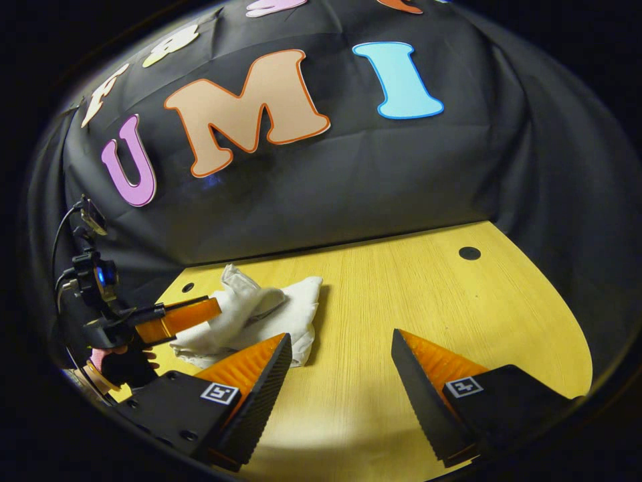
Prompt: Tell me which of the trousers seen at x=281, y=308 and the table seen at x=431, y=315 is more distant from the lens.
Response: the trousers

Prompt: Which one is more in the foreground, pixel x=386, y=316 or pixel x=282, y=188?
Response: pixel x=386, y=316

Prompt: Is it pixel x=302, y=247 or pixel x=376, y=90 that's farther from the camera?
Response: pixel x=302, y=247

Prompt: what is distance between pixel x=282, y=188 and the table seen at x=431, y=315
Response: 45.1 cm

